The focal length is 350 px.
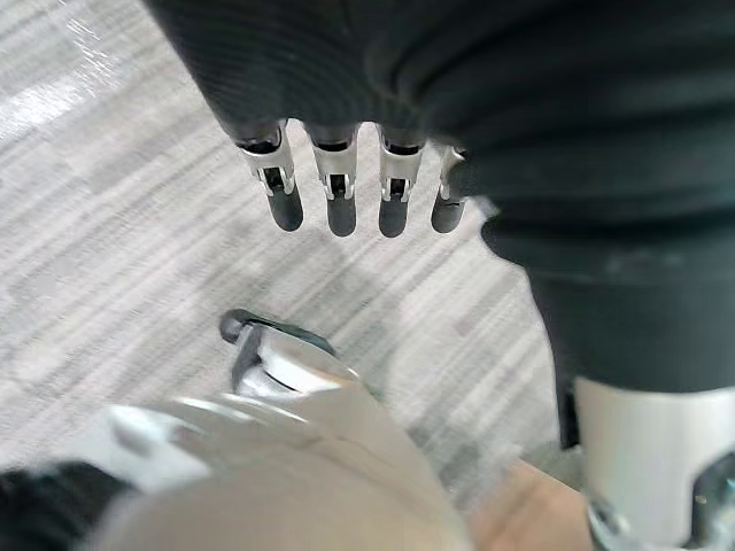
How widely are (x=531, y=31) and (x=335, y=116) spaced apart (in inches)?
1.95

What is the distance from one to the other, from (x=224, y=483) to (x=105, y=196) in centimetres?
51.6

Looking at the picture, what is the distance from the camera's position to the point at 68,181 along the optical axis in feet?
1.57

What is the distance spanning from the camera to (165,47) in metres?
0.53

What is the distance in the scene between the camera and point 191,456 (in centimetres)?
15.1

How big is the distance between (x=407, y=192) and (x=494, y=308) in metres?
0.51

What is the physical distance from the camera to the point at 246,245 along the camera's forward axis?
52.9 centimetres

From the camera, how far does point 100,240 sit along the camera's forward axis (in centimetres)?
48.2

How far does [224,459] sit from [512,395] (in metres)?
0.57

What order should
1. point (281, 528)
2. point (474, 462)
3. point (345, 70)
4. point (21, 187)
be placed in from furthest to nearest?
point (474, 462) > point (21, 187) > point (281, 528) > point (345, 70)

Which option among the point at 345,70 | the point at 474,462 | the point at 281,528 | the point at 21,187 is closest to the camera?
the point at 345,70

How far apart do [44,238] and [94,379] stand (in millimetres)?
202

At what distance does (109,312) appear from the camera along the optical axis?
1.567 ft

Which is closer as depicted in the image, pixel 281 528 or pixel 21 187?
pixel 281 528

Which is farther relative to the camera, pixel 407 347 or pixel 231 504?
pixel 407 347

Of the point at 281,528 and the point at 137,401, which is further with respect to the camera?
the point at 137,401

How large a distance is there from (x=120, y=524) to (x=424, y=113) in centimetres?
15.3

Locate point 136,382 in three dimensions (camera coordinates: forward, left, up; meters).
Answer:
(0.478, 0.331, -0.134)

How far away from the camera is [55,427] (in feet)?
1.48

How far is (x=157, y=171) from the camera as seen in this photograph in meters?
0.51

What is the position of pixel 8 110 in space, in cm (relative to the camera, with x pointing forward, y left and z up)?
(47.1, 51.0, 24.1)

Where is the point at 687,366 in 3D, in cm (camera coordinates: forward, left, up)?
(4.6, -4.1, -1.1)

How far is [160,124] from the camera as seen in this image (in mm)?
515
